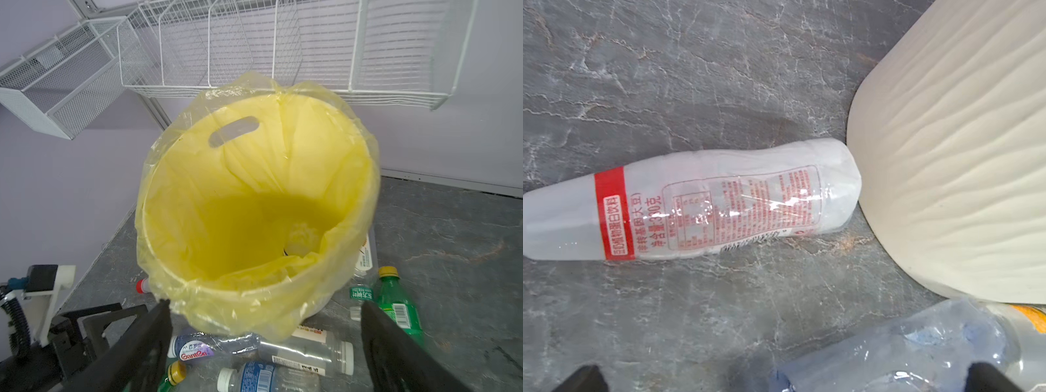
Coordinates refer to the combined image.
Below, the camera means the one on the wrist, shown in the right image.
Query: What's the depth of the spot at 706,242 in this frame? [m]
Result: 0.191 metres.
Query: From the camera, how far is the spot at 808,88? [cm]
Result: 30.3 centimetres.
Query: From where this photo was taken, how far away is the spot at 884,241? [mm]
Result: 285 millimetres.
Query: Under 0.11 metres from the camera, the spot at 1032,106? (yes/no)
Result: No.
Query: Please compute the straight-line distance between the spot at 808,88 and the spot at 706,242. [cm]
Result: 16.7 centimetres.
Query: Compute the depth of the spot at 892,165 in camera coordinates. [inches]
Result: 9.8 inches.
